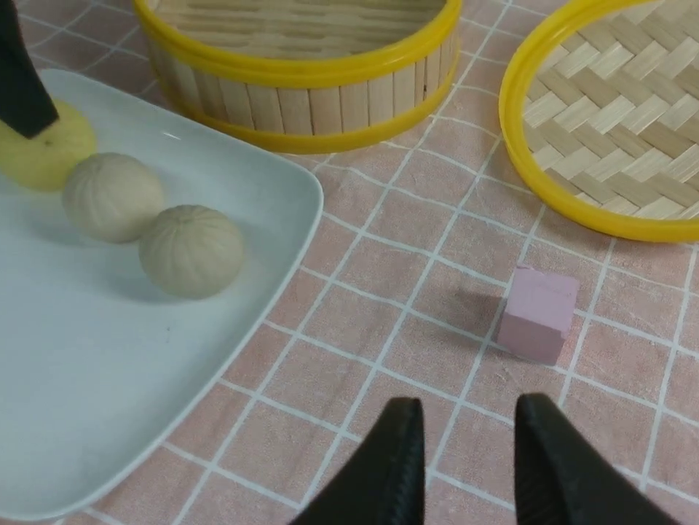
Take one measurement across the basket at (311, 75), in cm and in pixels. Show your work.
Actual span ≈ 20.3 cm
Opposite edges: (156, 76), (453, 76)
Apparent span = 453 − 156 = 297 px
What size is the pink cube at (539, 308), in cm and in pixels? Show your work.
Actual span ≈ 4.8 cm
Opposite edges: (525, 358), (550, 273)
Apparent span = √((550 − 525)² + (358 − 273)²) = 89 px
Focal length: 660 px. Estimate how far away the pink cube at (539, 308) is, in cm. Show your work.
Distance = focal length × actual span / apparent span = 660 × 4.8 / 89 = 35.6 cm
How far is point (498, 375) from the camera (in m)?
0.355
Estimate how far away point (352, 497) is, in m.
0.081
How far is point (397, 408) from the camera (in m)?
0.107
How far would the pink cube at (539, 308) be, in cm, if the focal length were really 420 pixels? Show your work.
Distance = focal length × actual span / apparent span = 420 × 4.8 / 89 = 22.7 cm
